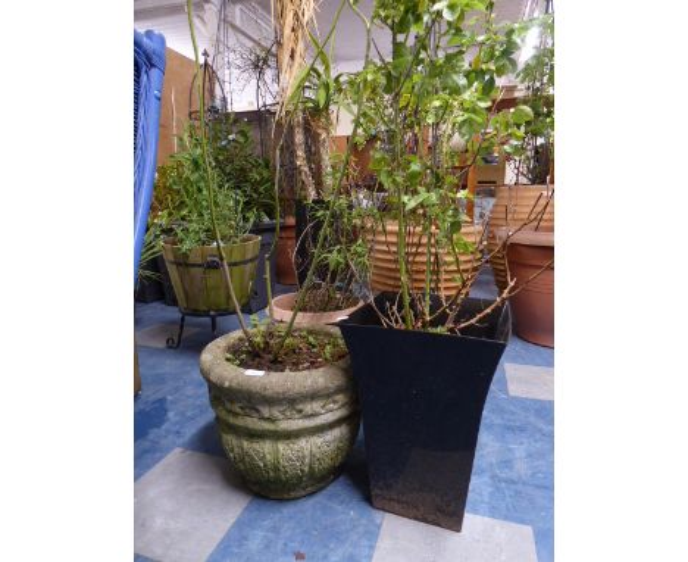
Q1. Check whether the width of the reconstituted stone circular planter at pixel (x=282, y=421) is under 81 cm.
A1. yes

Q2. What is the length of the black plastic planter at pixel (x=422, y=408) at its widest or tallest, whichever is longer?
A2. 42.6 cm

